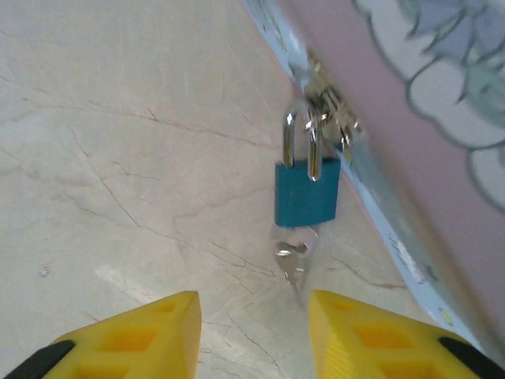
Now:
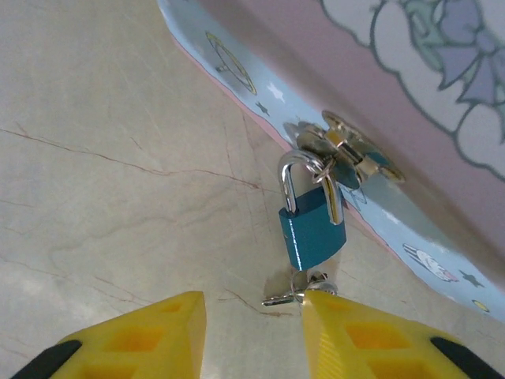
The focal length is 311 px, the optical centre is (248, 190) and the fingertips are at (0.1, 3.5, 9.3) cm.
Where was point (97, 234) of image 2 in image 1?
[213, 204]
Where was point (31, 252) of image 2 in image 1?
[157, 219]
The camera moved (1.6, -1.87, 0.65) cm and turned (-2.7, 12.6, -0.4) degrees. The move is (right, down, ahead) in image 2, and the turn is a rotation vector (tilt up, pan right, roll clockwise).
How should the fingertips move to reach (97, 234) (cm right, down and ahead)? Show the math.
Same point in image 1: (213, 204)
Lens distortion: small
With the camera's turn undone = (213, 204) rotated by (2.7, -12.6, 0.4) degrees = (141, 189)
Disparity in y = 189 - 234 = -45 px
Pixels from centre = 189 - 190 = -1 px
Depth = (focal length * move down - pixels from centre * move ahead) / disparity = (311 * (-1.87) - (-1) * 0.65) / (-45) = (-581.57 - (-0.65)) / (-45) = -580.92 / (-45) = 12.9 cm
Right of the camera = (x - centre x) * depth / focal length = (97 - 248) * 12.9 / 311 = -6.3 cm
Down from the camera = (y - centre y) * depth / focal length = (234 - 190) * 12.9 / 311 = 1.8 cm
From the fingertips = (right, down, depth) - fingertips = (-6.3, 1.8, 12.9) - (0.1, 3.5, 9.3) = (-6.4, -1.7, 3.6) cm
Would closing now pinch that exact spot? no
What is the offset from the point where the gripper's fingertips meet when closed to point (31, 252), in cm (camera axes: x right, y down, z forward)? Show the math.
Same point in image 1: (157, 219)
Lens distortion: small
With the camera's turn undone = (157, 219) rotated by (2.7, -12.6, 0.4) degrees = (77, 205)
Disparity in y = 205 - 252 = -47 px
Pixels from centre = 205 - 190 = 15 px
Depth = (focal length * move down - pixels from centre * move ahead) / disparity = (311 * (-1.87) - 15 * 0.65) / (-47) = (-581.57 - 9.75) / (-47) = -591.32 / (-47) = 12.6 cm
Right of the camera = (x - centre x) * depth / focal length = (31 - 248) * 12.6 / 311 = -8.8 cm
Down from the camera = (y - centre y) * depth / focal length = (252 - 190) * 12.6 / 311 = 2.5 cm
From the fingertips = (right, down, depth) - fingertips = (-8.8, 2.5, 12.6) - (0.1, 3.5, 9.3) = (-8.9, -1.0, 3.3) cm
Would closing now pinch that exact spot? no
